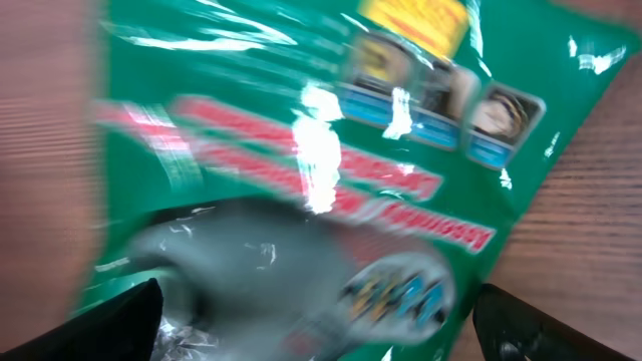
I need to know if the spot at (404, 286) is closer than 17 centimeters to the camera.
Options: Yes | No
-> Yes
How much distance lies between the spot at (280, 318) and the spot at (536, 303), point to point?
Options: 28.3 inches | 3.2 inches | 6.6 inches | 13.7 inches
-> 3.2 inches
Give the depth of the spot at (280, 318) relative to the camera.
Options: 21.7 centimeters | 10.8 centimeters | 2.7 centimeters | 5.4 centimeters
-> 10.8 centimeters
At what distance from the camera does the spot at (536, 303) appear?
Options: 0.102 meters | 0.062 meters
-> 0.102 meters
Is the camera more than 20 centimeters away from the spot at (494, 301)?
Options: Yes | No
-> No
